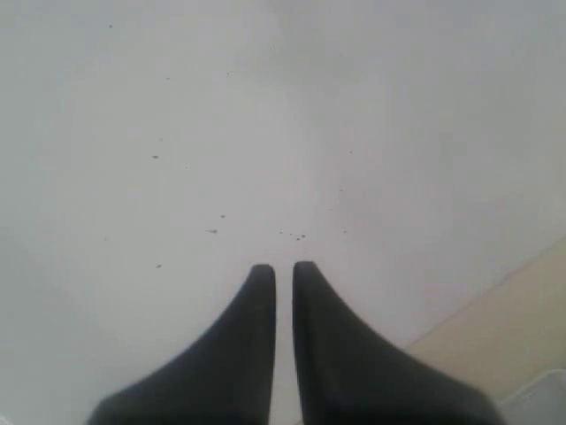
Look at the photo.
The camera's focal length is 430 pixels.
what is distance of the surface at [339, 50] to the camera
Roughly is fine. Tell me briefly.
About 575mm from the camera.
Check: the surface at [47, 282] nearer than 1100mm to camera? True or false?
True
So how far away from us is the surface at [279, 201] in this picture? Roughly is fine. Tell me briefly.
The camera is 637mm from the surface at [279, 201].
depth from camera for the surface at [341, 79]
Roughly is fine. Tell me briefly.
It's 592mm away.
